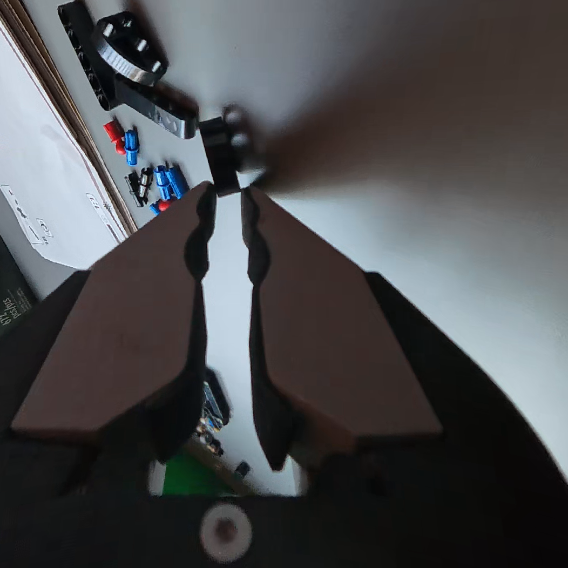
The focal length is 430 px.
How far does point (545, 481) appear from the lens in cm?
6.7

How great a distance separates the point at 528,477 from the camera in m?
0.07

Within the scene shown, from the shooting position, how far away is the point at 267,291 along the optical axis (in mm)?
91

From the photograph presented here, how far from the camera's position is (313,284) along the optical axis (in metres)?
0.09

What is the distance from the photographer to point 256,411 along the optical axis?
0.09 meters

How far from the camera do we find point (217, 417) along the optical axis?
307mm

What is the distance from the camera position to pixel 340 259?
0.10m

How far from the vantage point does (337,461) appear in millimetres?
65
